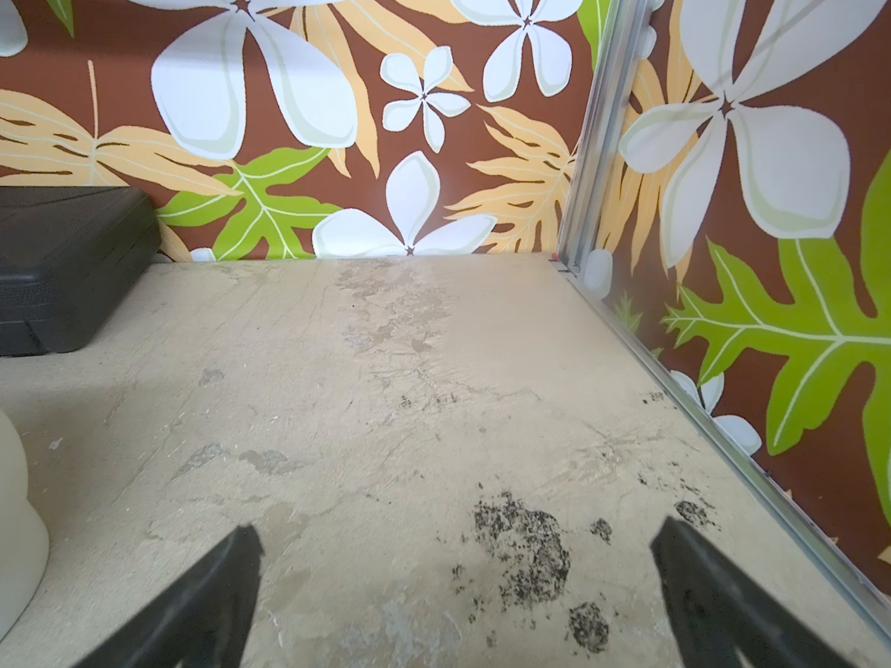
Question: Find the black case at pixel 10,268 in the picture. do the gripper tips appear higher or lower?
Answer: Lower.

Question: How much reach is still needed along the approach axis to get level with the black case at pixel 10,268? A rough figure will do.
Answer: Roughly 183 millimetres.

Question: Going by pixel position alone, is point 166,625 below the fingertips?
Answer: Yes.

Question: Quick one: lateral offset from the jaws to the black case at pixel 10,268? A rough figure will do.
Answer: 292 millimetres left.

